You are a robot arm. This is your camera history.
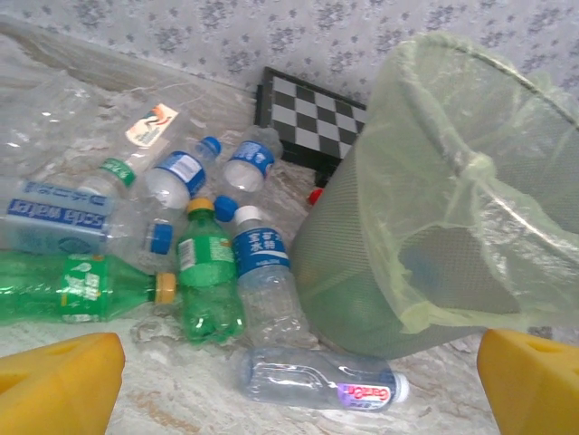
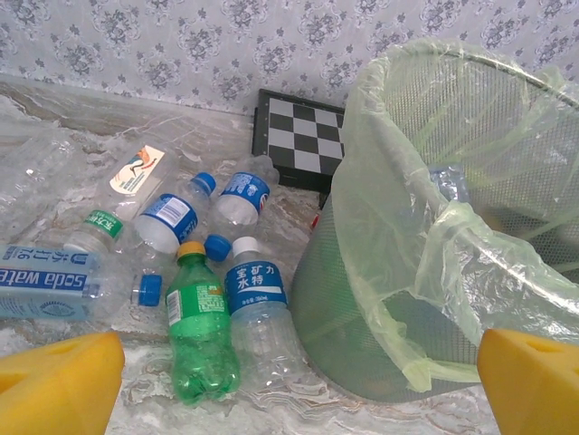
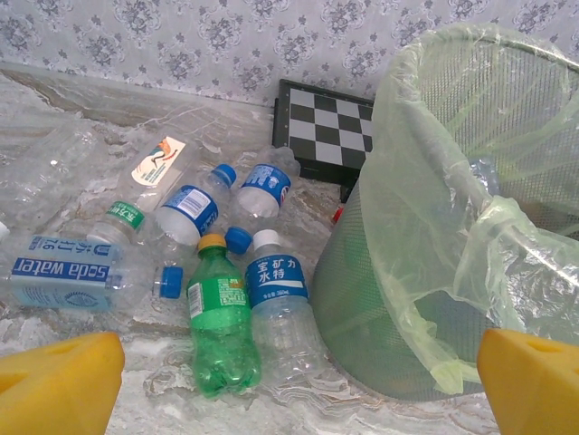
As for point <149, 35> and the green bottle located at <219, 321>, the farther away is point <149, 35>.
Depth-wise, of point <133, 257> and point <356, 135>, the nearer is point <133, 257>.
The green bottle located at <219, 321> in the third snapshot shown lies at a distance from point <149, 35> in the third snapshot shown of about forty-four centimetres.
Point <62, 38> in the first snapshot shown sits fifty-three centimetres from the camera.
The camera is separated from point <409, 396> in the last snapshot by thirty-four centimetres.
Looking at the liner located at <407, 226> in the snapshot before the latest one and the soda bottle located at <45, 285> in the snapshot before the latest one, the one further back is the soda bottle.
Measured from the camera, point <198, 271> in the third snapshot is thirty-six centimetres away.
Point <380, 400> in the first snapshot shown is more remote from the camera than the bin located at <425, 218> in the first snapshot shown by fifteen centimetres.
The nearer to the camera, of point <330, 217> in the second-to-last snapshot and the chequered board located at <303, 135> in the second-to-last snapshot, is point <330, 217> in the second-to-last snapshot.
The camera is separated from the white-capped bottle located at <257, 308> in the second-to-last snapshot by thirty-five centimetres.
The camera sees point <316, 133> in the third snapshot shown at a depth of fifty-four centimetres.
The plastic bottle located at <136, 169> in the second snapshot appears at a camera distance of forty-one centimetres.
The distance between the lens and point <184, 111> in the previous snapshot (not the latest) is fifty-nine centimetres.
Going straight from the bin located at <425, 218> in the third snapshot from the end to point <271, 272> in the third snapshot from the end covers twenty centimetres.
